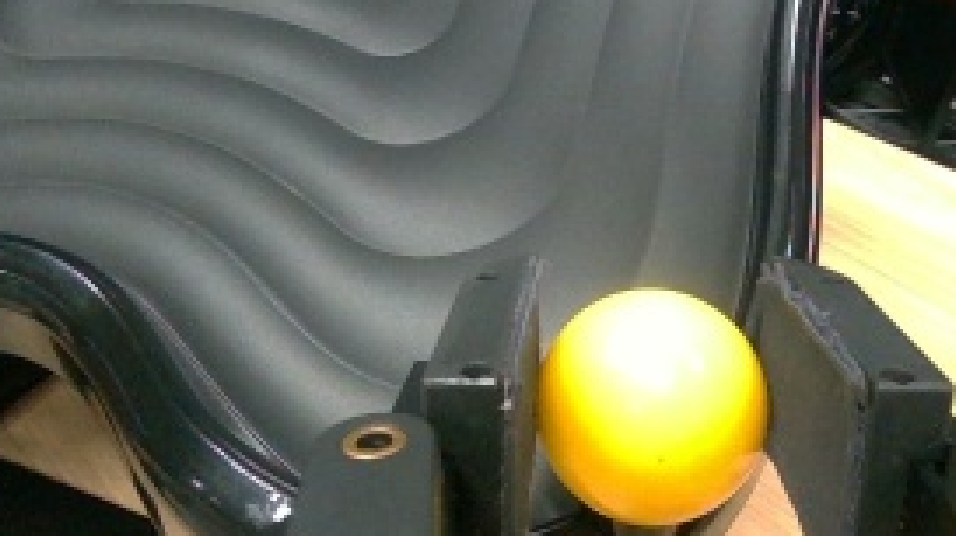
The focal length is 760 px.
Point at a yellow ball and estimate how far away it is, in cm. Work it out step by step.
Position in the image: (653, 394)
Edge pixels: (651, 292), (651, 523)
Size in pixels = 523 - 292 = 231 px
Actual size ≈ 2.8 cm
Distance = focal length * actual size / size in pixels = 760 * 2.8 / 231 = 9.2 cm
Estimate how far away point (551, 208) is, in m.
0.164
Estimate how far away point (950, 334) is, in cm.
32.9
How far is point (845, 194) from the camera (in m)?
0.422
